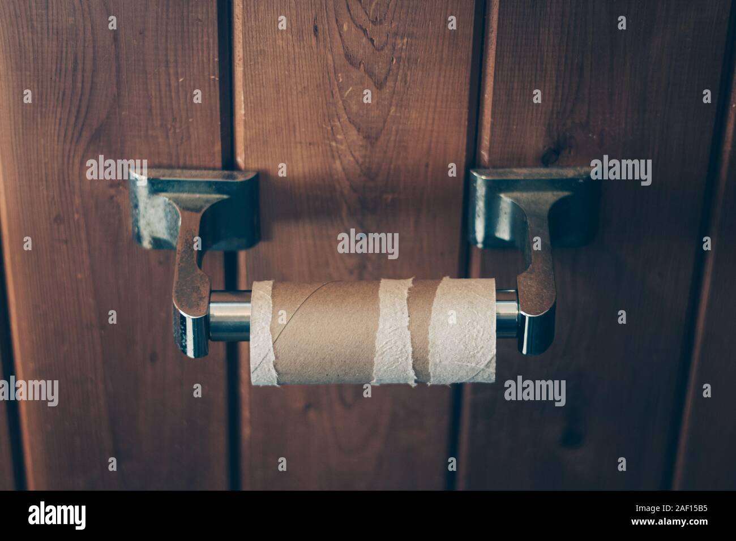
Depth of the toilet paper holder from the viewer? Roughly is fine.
Around 47 cm.
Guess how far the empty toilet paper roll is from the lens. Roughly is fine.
Depth: 41 cm.
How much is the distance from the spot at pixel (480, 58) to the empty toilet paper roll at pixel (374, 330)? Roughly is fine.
Just about 14 cm.
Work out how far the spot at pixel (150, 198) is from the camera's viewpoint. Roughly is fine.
The spot at pixel (150, 198) sits about 47 cm away.
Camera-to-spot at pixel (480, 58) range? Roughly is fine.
About 46 cm from the camera.
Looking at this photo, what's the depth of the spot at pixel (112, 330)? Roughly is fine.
50 cm or so.
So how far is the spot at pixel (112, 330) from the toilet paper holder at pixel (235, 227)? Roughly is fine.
Roughly 8 cm in a straight line.
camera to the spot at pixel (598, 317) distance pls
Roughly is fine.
Roughly 50 cm.
